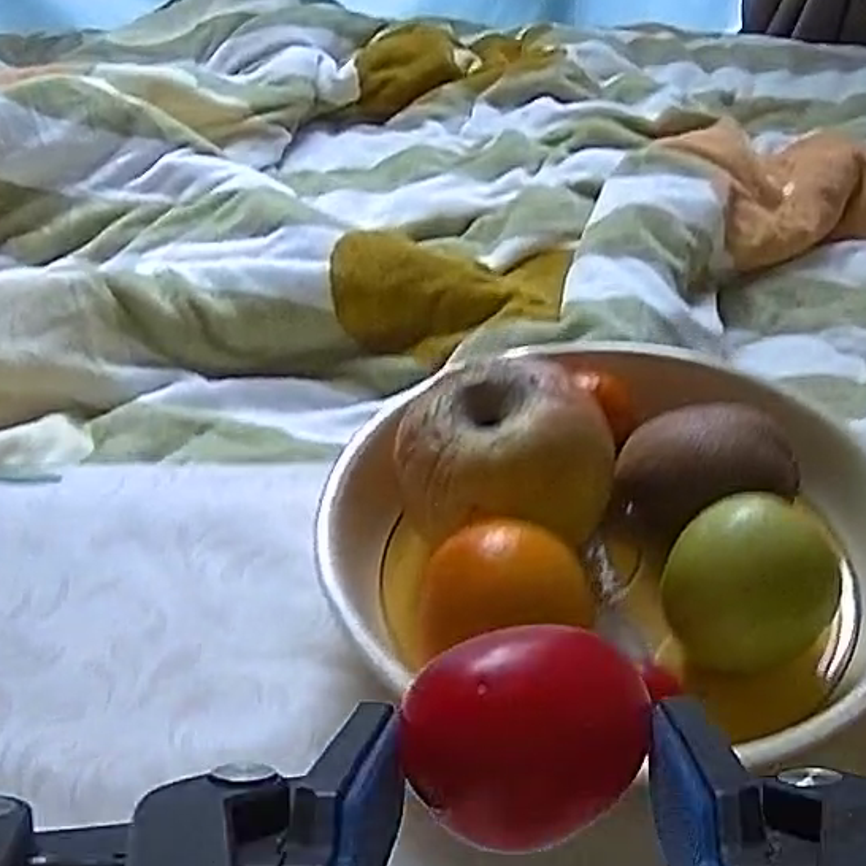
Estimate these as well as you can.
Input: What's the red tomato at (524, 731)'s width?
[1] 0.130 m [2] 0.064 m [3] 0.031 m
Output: 3
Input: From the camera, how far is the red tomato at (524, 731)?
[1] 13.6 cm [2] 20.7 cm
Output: 1
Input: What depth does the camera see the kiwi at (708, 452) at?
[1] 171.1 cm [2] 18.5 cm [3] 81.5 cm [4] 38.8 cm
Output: 4
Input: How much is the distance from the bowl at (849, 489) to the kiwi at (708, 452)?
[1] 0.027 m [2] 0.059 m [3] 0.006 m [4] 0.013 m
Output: 2
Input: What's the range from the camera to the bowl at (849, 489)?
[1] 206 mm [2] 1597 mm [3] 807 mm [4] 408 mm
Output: 4
